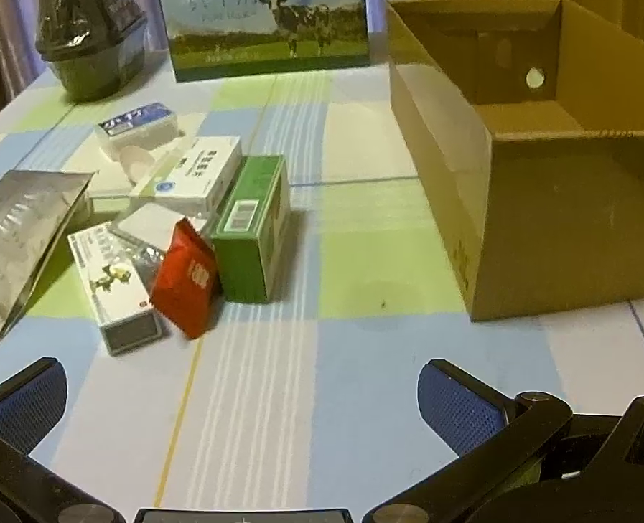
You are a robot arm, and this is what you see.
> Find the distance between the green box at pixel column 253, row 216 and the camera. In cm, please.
Looks like 35.5 cm.
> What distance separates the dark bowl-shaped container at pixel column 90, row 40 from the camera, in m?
Roughly 0.629 m.
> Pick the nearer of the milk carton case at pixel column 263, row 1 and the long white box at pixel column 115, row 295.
It's the long white box.
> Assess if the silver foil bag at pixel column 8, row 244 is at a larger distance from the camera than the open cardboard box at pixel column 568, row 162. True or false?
True
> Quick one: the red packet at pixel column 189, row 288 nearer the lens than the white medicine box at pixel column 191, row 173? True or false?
True
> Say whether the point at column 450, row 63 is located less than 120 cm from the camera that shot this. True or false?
True
